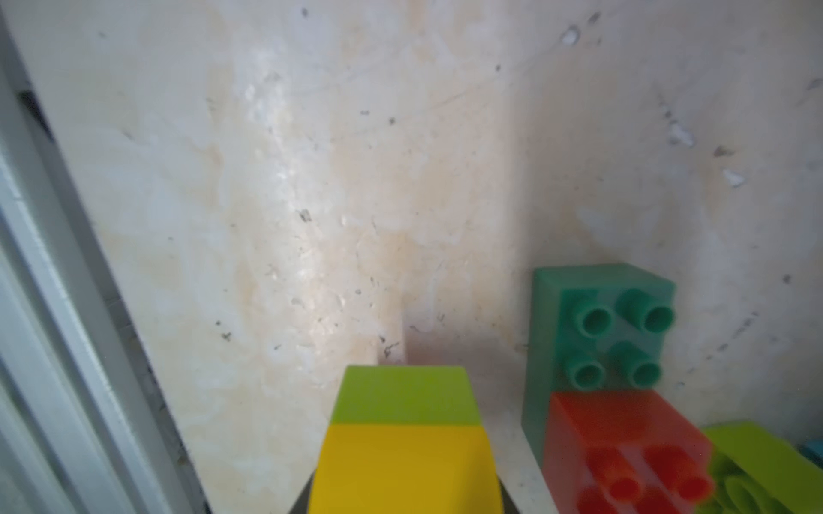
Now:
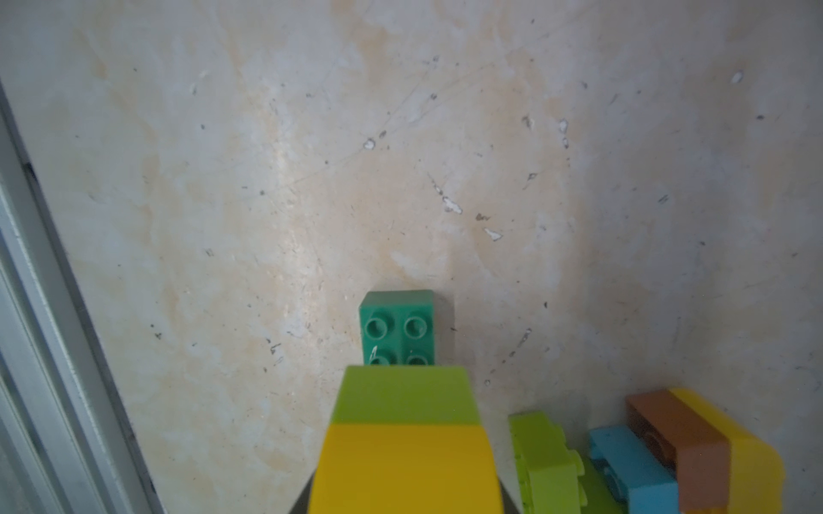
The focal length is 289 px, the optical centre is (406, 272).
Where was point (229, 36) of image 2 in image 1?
out of view
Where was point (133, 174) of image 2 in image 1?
[191, 96]
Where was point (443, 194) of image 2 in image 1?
[670, 117]
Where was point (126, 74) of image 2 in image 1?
out of view
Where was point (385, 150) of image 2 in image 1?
[592, 47]
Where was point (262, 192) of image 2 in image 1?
[392, 119]
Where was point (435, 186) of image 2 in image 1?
[661, 105]
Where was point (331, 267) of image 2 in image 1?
[485, 232]
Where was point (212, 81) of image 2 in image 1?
out of view
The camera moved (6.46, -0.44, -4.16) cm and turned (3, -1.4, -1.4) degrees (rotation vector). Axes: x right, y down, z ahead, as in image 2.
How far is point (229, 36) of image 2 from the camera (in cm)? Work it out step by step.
Match in image 1: out of view, so can't triangulate
Depth: about 11.8 cm
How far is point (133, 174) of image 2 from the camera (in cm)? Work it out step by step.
Match in image 1: (191, 96)
Lens distortion: small, but non-square pixels can throw off triangulation
Depth: about 13.4 cm
